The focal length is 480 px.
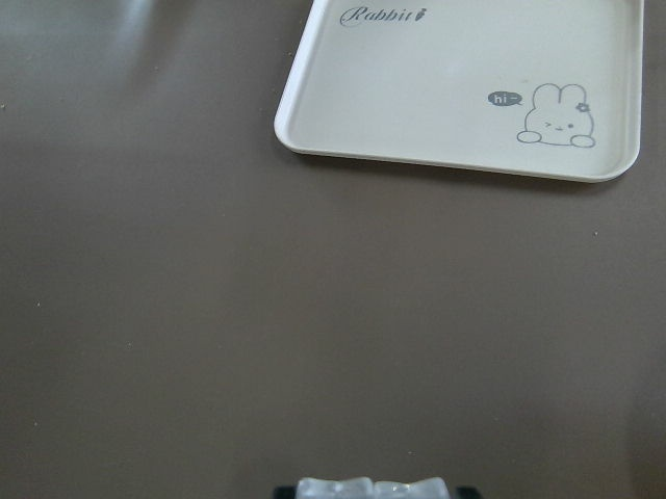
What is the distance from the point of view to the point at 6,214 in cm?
50.3

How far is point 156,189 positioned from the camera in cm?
47.2

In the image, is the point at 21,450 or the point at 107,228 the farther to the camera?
the point at 107,228

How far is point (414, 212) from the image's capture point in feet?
1.324

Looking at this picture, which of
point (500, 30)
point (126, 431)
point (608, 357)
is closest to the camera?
point (608, 357)

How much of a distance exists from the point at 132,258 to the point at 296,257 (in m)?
0.159

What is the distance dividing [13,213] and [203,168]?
0.703 ft

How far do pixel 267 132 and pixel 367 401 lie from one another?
0.269 m

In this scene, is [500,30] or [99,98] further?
[99,98]

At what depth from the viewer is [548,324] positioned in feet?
1.141

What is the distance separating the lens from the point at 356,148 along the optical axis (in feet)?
1.437

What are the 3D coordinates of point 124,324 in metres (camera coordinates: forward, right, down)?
(0.423, -0.184, 0.068)

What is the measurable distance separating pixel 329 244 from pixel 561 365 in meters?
0.198

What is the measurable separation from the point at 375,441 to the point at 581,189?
0.251m

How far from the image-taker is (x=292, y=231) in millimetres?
422

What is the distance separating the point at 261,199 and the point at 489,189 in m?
0.200

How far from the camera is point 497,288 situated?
0.366m

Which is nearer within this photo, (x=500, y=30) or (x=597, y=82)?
(x=597, y=82)

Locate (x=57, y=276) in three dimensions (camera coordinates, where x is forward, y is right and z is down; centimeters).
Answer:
(45.8, -26.4, 2.7)

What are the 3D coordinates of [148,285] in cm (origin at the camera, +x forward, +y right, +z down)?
(43.3, -16.7, 3.4)

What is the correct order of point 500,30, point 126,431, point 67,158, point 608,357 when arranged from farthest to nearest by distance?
1. point 67,158
2. point 500,30
3. point 126,431
4. point 608,357

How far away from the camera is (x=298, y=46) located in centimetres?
50.2

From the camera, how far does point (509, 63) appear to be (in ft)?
1.433
